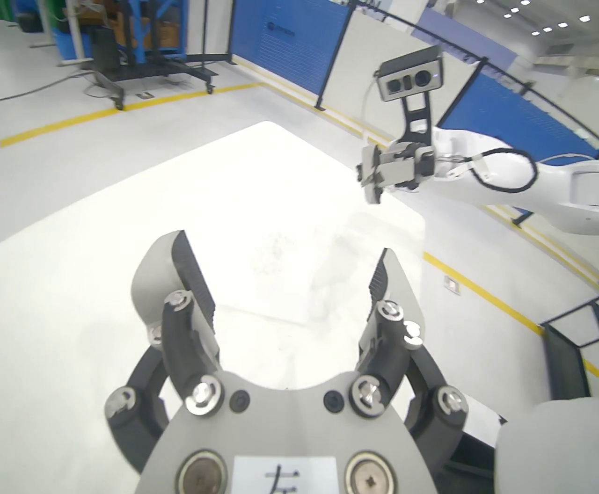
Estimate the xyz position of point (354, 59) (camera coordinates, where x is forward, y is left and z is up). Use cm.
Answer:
(243.8, -71.4, 213.2)

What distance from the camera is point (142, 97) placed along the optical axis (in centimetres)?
184.8

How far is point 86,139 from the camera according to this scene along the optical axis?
137.7cm

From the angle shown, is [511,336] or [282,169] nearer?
[282,169]

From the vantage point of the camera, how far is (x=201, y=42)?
257.6cm

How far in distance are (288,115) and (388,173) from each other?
2.62m

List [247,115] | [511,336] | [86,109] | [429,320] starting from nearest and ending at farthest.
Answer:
[429,320] → [511,336] → [86,109] → [247,115]

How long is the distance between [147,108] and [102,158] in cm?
74.0

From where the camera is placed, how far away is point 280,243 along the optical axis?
0.42 meters

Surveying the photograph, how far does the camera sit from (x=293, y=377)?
0.29 meters

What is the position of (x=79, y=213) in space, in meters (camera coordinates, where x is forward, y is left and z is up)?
(0.323, 0.323, 0.051)

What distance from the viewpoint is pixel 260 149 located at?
0.59 m

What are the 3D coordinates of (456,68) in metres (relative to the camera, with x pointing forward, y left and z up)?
(2.026, -1.617, 1.752)

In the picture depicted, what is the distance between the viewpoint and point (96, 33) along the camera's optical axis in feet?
4.81

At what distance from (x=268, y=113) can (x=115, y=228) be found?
2459mm

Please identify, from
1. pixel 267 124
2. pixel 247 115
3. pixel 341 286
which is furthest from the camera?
pixel 247 115

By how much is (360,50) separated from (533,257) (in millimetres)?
2902

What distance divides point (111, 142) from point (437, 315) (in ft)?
7.82

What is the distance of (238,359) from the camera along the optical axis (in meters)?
0.28

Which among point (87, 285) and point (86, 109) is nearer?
point (87, 285)

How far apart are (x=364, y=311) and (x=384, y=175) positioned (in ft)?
0.77

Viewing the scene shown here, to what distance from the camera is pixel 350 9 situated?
84.91 inches

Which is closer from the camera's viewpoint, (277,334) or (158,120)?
(277,334)
